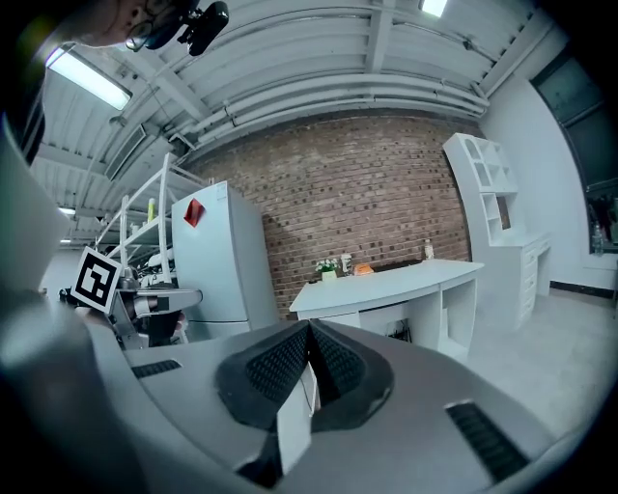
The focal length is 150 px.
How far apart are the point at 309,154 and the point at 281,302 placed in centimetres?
144.9

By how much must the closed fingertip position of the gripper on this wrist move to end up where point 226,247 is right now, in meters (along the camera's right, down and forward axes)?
(-0.457, -0.047, 0.630)

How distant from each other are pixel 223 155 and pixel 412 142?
6.954 feet

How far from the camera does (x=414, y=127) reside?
3.833 ft

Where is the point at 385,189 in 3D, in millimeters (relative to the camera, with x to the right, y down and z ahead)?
(691, -527, 1218)

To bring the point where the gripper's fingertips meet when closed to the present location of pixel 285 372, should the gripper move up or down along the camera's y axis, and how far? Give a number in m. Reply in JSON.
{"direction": "down", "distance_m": 0.026}

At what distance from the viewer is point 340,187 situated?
1.263 meters

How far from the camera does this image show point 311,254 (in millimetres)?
1286

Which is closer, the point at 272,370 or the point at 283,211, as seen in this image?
the point at 272,370

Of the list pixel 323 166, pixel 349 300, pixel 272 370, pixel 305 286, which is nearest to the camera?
pixel 272 370

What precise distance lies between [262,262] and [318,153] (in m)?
1.142

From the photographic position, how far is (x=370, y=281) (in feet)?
3.085

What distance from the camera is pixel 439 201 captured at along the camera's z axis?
115.5 centimetres

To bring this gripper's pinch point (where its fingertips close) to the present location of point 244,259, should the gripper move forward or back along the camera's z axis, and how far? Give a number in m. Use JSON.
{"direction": "forward", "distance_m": 0.750}

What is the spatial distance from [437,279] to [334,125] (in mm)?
1641

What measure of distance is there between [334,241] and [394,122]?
1.524 meters

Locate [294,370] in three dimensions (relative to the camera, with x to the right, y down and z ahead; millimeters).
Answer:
(-12, 85, 82)

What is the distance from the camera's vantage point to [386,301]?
27.35 inches

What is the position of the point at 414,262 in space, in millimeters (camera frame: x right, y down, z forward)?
(887, 141, 1094)

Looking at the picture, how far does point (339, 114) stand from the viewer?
126.3 cm

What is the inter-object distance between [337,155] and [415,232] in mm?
1033

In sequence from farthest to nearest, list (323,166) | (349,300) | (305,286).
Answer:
(323,166), (305,286), (349,300)

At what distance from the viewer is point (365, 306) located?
2.316 feet

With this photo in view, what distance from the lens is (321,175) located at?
4.203 feet

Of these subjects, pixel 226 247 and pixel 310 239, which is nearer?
pixel 226 247

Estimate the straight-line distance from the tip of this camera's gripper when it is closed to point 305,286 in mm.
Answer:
1067

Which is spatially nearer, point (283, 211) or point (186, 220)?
point (186, 220)
